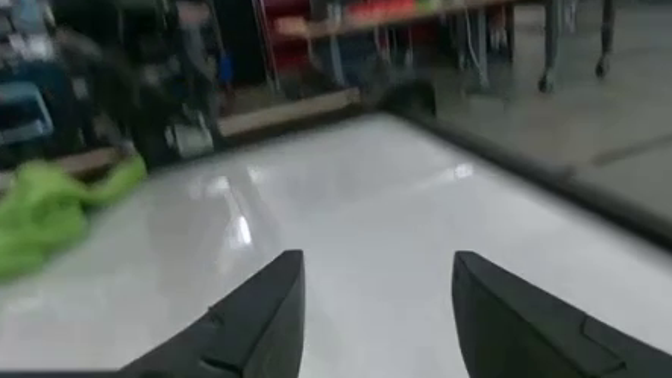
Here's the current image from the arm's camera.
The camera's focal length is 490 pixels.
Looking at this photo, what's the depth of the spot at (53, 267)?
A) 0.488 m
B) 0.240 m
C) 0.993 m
A) 0.488 m
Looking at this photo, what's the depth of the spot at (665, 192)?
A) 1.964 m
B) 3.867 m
A) 1.964 m
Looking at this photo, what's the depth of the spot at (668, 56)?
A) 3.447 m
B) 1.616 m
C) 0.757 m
A) 3.447 m
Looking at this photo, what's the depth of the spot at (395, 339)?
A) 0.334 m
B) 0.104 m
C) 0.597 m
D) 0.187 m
A) 0.334 m
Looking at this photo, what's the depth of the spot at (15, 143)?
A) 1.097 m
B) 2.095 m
B) 2.095 m
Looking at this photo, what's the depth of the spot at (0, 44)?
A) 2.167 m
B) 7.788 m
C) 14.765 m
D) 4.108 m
A) 2.167 m
